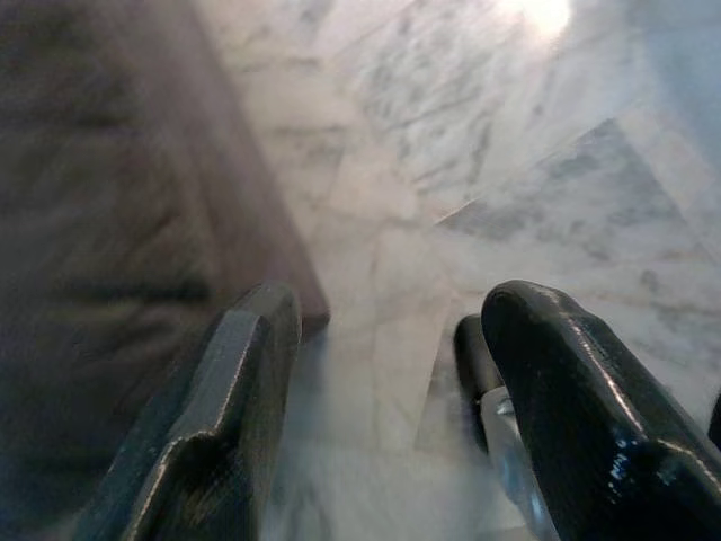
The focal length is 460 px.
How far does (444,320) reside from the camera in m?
0.67

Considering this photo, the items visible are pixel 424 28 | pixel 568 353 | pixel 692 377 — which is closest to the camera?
pixel 568 353

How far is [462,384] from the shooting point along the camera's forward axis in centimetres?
65.9

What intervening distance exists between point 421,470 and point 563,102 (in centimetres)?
57.8

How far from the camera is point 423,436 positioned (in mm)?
662

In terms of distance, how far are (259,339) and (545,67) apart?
737mm

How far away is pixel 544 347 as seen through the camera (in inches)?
2.95

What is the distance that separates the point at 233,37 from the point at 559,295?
0.87 metres

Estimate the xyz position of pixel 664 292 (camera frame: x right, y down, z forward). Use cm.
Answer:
(41.1, 3.1, 62.7)

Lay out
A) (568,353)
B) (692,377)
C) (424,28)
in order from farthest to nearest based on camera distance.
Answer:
(424,28), (692,377), (568,353)

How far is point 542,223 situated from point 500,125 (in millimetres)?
160

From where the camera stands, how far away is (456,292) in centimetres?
67.0

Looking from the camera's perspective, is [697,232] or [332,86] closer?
[697,232]

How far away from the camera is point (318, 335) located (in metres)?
0.70

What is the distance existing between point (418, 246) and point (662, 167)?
360 mm

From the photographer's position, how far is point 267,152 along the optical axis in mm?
757

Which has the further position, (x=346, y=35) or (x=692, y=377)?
(x=346, y=35)

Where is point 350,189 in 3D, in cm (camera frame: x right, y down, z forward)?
(-2.5, -12.5, 71.4)

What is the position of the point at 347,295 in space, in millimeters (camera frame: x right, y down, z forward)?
(-30, 40, 698)

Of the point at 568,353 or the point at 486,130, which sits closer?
the point at 568,353

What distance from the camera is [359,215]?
706mm

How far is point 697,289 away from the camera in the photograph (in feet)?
2.04

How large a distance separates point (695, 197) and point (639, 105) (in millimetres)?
152
